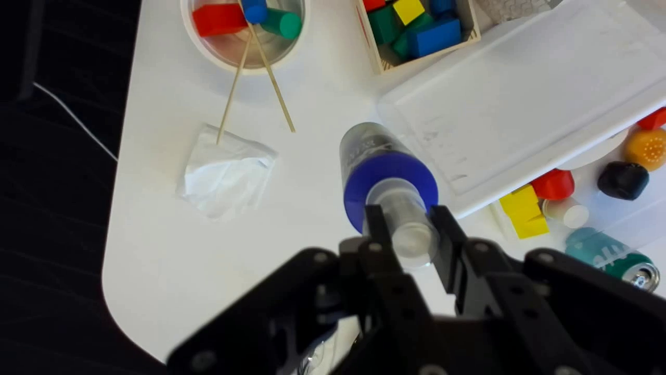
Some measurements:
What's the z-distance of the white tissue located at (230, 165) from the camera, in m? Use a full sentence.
From the lens, the white tissue located at (230, 165) is about 0.546 metres away.
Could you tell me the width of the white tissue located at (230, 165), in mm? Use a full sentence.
To fit around the white tissue located at (230, 165), the fingers should spread 113 millimetres.
